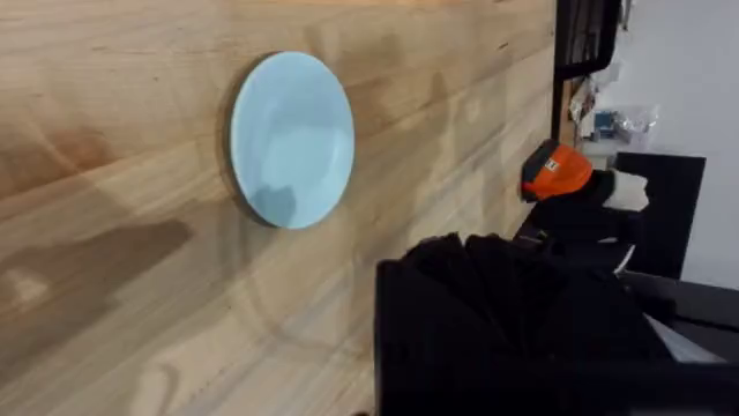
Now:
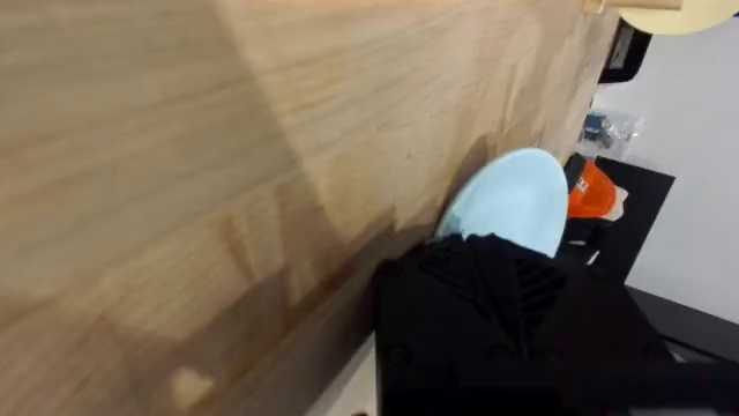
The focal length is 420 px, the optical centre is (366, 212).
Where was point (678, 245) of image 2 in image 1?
[730, 228]
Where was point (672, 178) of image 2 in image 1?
[702, 159]
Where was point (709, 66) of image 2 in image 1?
[712, 41]
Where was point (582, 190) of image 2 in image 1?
[551, 169]
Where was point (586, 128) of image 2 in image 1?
[599, 127]
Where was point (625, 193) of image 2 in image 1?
[642, 180]
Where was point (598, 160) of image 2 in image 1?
[620, 156]
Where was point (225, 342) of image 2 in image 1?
out of view
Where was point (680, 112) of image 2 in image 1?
[694, 92]
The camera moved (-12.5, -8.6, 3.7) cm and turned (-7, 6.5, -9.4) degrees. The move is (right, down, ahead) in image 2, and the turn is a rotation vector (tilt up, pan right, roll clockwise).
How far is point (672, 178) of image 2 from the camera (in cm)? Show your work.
In image 1: (702, 159)
Lens distortion: small
Corrected for the turn = (702, 159) rotated by (7, -6.5, 9.4) degrees = (642, 161)
Disparity in x = 642 − 672 = -30 px
Pixels from centre = 642 − 366 = 276 px
Depth = (focal length × move right − pixels from centre × move ahead) / disparity = (420 × (-12.5) − 276 × 3.7) / (-30) = (-5250 − 1021.2) / (-30) = -6271.2 / (-30) = 209.0 cm
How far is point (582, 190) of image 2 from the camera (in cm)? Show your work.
In image 1: (551, 169)
Lens distortion: small
Corrected for the turn = (551, 169) rotated by (7, -6.5, 9.4) degrees = (508, 146)
Disparity in x = 508 − 582 = -74 px
Pixels from centre = 508 − 366 = 142 px
Depth = (focal length × move right − pixels from centre × move ahead) / disparity = (420 × (-12.5) − 142 × 3.7) / (-74) = (-5250 − 525.4) / (-74) = -5775.4 / (-74) = 78.0 cm
